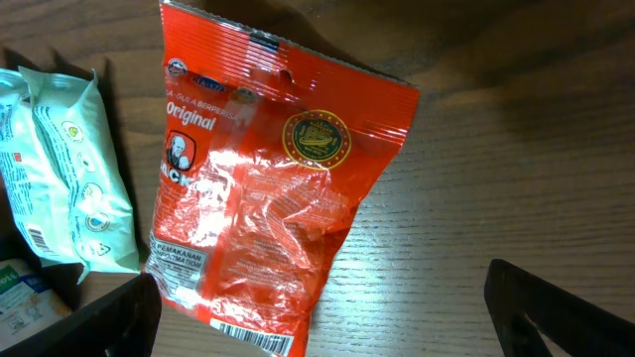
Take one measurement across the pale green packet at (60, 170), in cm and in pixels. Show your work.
True size ≈ 12.3 cm
Edges: (34, 71), (88, 270)
Size in the image = √((88 − 34)² + (270 − 71)²) = 206 px
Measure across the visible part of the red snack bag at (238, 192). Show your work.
True size ≈ 13.9 cm
Edges: (193, 316), (293, 44)
Size in the image = √((293 − 193)² + (316 − 44)²) = 290 px
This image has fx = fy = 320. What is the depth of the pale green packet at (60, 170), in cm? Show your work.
Distance = focal length × true size / size in the image = 320 × 12.3 / 206 = 19.1 cm
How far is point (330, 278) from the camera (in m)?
0.181
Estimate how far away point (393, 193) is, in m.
0.158
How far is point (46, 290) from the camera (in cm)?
23.0
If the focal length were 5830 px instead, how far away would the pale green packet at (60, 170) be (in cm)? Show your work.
Distance = focal length × true size / size in the image = 5830 × 12.3 / 206 = 348.1 cm
